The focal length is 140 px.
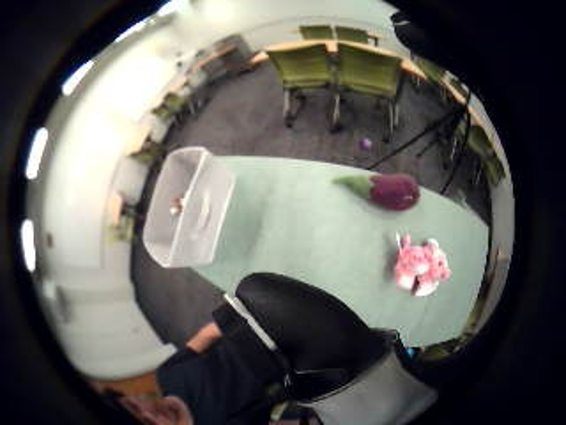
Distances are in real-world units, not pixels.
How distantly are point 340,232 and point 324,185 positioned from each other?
136mm

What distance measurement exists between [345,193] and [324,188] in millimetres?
59

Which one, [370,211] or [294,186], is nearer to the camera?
[370,211]

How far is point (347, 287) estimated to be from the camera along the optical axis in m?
0.262

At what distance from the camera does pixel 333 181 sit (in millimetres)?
340

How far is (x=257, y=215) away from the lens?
44.2 cm

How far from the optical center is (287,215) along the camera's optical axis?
0.390 meters

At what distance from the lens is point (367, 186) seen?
0.934ft

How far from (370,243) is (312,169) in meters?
0.259

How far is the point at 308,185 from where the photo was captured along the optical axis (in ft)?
1.229

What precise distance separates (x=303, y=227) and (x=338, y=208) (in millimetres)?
108

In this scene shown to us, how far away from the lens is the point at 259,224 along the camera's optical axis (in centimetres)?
43.1

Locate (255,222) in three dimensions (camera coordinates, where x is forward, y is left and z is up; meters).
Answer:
(0.440, -0.013, -0.060)

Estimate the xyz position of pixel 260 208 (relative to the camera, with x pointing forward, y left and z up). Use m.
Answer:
(0.440, -0.030, -0.014)

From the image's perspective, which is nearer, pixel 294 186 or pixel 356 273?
pixel 356 273

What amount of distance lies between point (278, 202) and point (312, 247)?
16.1 cm

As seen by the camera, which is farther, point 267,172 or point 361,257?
point 267,172

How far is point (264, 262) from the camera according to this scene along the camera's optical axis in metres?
0.393

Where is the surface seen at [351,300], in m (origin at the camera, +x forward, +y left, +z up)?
(0.247, -0.250, -0.244)

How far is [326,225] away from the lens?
32.8cm

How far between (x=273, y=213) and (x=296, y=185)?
110mm
